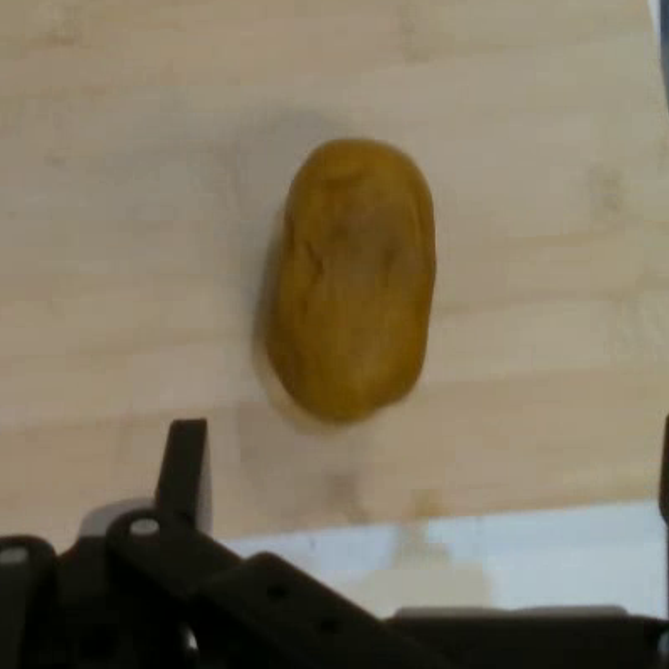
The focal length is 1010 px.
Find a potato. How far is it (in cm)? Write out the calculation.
Location: (350, 283)
Edges: (334, 420), (369, 140)
Size in pixels = √((369 - 334)² + (420 - 140)²) = 282 px
Physical size ≈ 9.2 cm
Depth = focal length · physical size / size in pixels = 1010 · 9.2 / 282 = 33.0 cm
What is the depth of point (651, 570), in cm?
35.5
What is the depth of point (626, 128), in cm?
38.0
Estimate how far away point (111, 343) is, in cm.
37.0
